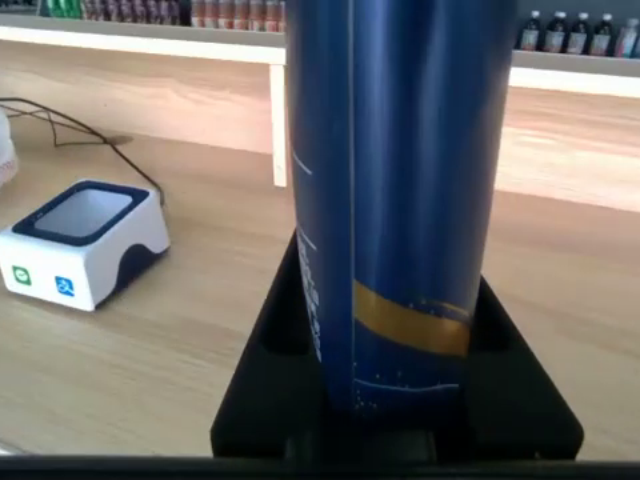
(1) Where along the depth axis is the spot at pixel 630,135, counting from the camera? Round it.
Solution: Its depth is about 16 inches.
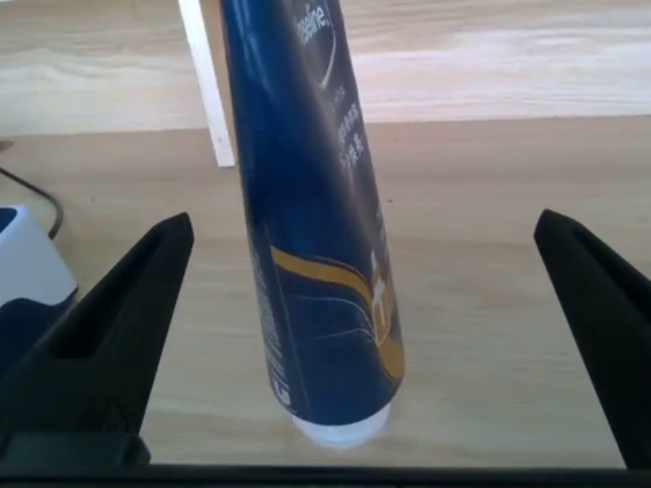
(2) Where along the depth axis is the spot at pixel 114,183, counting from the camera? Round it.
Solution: Its depth is about 16 inches.
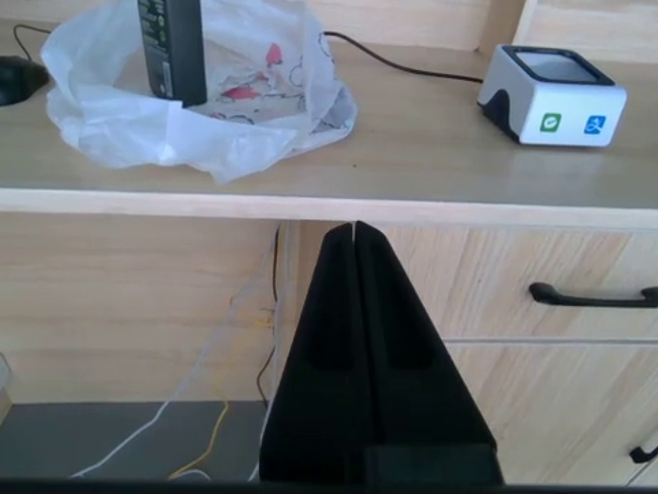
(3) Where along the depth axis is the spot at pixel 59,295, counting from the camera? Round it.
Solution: Its depth is about 35 inches.
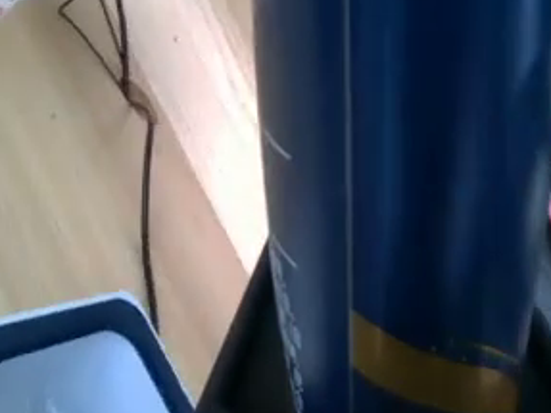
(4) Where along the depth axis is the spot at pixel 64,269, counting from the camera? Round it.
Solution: Its depth is about 13 inches.
